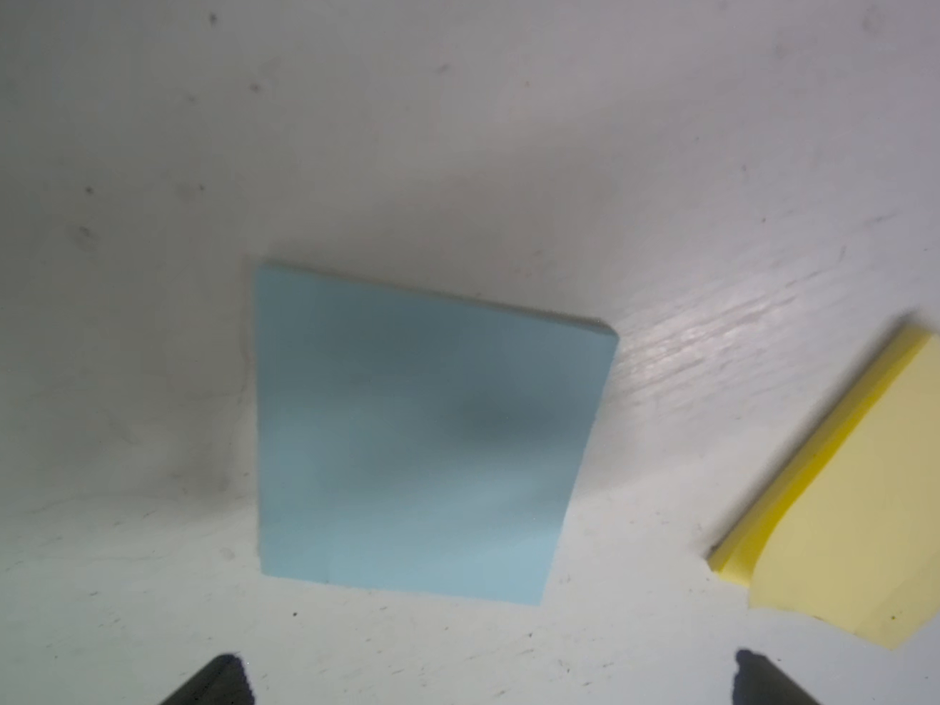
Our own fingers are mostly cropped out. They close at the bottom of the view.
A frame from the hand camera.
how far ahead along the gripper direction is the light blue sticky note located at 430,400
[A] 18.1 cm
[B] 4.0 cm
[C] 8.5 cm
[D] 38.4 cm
B
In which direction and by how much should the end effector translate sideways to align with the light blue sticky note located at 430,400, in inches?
Left: 0.7 in
